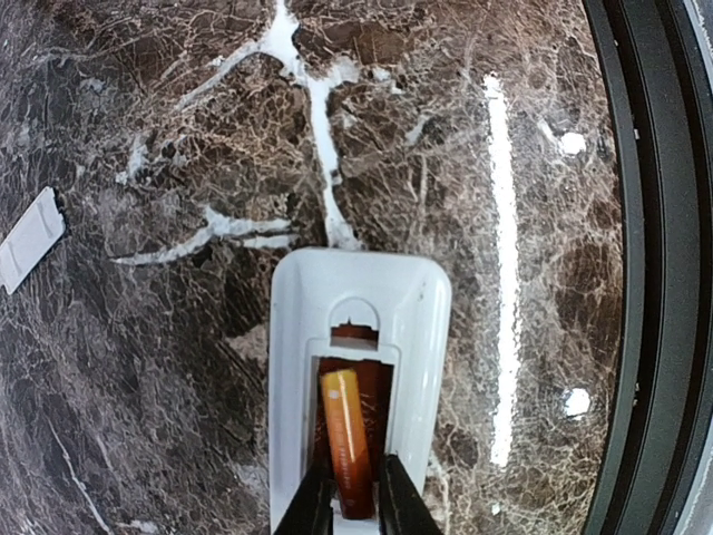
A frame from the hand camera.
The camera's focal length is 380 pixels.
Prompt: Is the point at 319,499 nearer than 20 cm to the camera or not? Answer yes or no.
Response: Yes

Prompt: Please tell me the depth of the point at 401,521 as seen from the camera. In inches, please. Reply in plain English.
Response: The depth of the point at 401,521 is 2.4 in.

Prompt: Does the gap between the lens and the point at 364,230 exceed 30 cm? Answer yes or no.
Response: No

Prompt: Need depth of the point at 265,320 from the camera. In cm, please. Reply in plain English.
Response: Measured from the camera, the point at 265,320 is 11.9 cm away.

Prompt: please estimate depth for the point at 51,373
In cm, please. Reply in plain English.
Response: The distance from the camera to the point at 51,373 is 13.3 cm.

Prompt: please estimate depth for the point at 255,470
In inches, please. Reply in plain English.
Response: From the lens, the point at 255,470 is about 4.9 in away.

